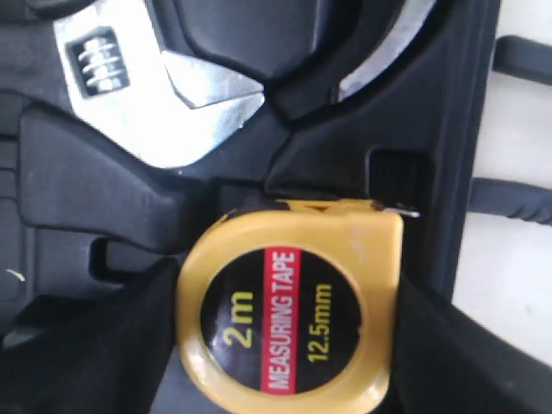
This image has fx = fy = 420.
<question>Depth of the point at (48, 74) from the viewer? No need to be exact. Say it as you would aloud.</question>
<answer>One hundred eighteen millimetres</answer>
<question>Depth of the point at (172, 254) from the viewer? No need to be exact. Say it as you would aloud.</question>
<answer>One hundred twenty-six millimetres</answer>
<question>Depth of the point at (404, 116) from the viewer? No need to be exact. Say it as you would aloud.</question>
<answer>One hundred fifteen millimetres</answer>
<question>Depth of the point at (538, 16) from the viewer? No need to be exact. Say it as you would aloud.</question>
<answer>One hundred thirty-four millimetres</answer>
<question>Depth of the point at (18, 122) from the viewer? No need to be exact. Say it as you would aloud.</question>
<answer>One hundred twenty millimetres</answer>
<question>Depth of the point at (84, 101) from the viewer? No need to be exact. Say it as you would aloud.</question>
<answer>One hundred eighteen millimetres</answer>
